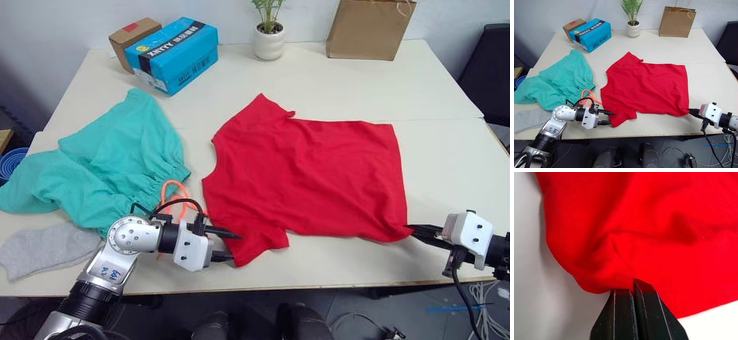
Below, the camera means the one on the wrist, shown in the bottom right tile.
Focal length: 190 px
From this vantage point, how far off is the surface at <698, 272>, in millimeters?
around 135 mm
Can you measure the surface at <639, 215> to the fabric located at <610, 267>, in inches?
around 2.3 in
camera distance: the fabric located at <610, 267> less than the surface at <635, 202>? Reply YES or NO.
YES
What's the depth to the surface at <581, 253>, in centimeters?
around 10.0 cm
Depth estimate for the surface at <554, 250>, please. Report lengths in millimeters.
around 101 mm
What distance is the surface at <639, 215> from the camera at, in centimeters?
around 13.5 cm
